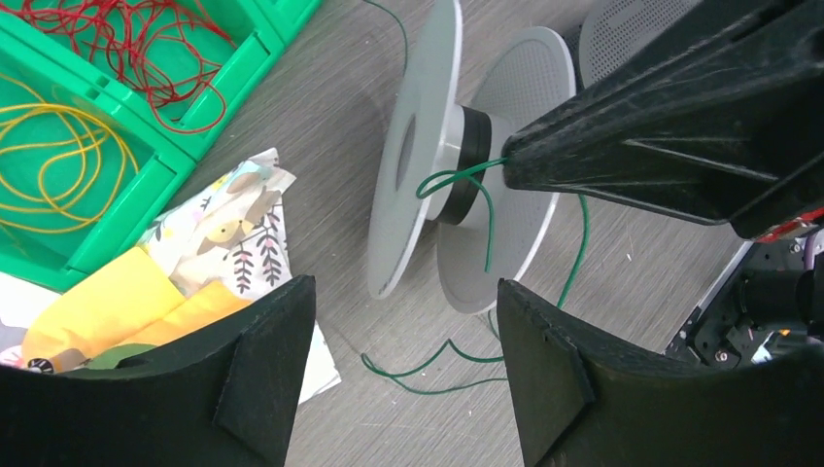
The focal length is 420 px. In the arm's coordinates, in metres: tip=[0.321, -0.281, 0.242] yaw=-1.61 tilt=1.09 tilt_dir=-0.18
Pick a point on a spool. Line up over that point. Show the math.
Spool: pixel (441, 128)
Where the gripper would land: (342, 307)
Gap right in the image ≈ 0.022 m
Gap up in the image ≈ 0.073 m
Image right, in the arm's axes = (cos(yaw), sin(yaw)) = (cos(-1.61), sin(-1.61)) = (-0.039, -0.999)
Image up, in the arm's axes = (-sin(yaw), cos(yaw)) = (0.999, -0.039)
Move = gap right * image right + gap up * image up = 0.022 * (-0.039, -0.999) + 0.073 * (0.999, -0.039) = (0.072, -0.025) m
Goal = tip + move = (0.321, -0.281) + (0.072, -0.025) = (0.393, -0.306) m
Length of the move = sqrt(0.072^2 + (-0.025)^2) = 0.076 m
Already lined up (within 0.02 m)? 0.076 >= 0.02, so no
